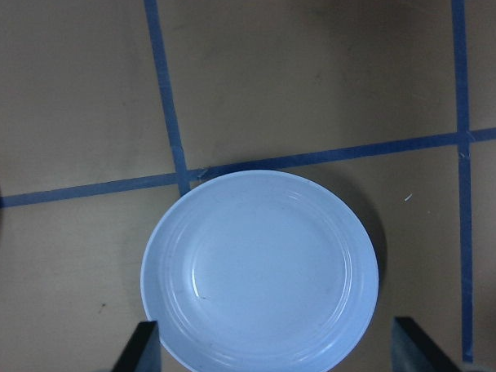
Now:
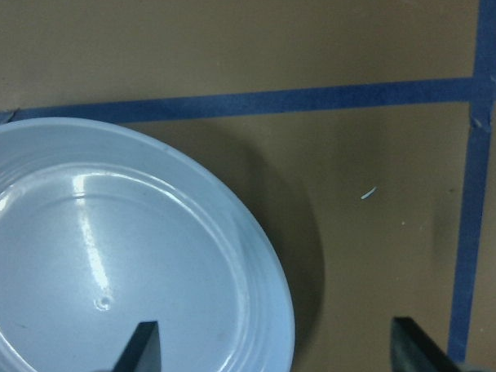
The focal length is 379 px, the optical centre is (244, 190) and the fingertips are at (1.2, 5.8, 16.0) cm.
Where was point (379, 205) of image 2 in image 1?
[414, 203]
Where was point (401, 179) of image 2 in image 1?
[425, 188]
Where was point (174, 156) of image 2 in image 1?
[312, 185]
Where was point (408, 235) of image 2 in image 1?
[431, 218]
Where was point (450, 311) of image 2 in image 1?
[460, 261]
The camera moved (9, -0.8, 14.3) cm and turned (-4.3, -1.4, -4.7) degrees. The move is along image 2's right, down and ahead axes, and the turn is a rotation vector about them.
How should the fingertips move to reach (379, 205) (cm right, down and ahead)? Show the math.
Same point in image 1: (414, 203)
Lens distortion: small
Without the rotation = (414, 203) rotated by (4.3, 1.4, 4.7) degrees = (425, 189)
Parallax in x = 425 - 379 = 46 px
Pixels from centre = 425 - 244 = 181 px
Depth = (focal length * move right - pixels from centre * move ahead) / parallax = (379 * 9 - 181 * 14.3) / 46 = (3411 - 2588.3) / 46 = 822.7 / 46 = 17.9 cm
Right of the camera = (x - centre x) * depth / focal length = (379 - 244) * 17.9 / 379 = 6.4 cm
Down from the camera = (y - centre y) * depth / focal length = (205 - 190) * 17.9 / 379 = 0.7 cm
Offset = (right, down, depth) - fingertips = (6.4, 0.7, 17.9) - (1.2, 5.8, 16.0) = (5.2, -5.1, 1.9) cm
Between the fingers? no
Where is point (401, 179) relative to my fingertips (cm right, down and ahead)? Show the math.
Same point in image 1: (425, 188)
Lens distortion: small
Without the rotation = (425, 188) rotated by (4.3, 1.4, 4.7) degrees = (438, 175)
Parallax in x = 438 - 401 = 37 px
Pixels from centre = 438 - 244 = 194 px
Depth = (focal length * move right - pixels from centre * move ahead) / parallax = (379 * 9 - 194 * 14.3) / 37 = (3411 - 2774.2) / 37 = 636.8 / 37 = 17.2 cm
Right of the camera = (x - centre x) * depth / focal length = (401 - 244) * 17.2 / 379 = 7.1 cm
Down from the camera = (y - centre y) * depth / focal length = (179 - 190) * 17.2 / 379 = -0.5 cm
Offset = (right, down, depth) - fingertips = (7.1, -0.5, 17.2) - (1.2, 5.8, 16.0) = (5.9, -6.3, 1.2) cm
Between the fingers? no
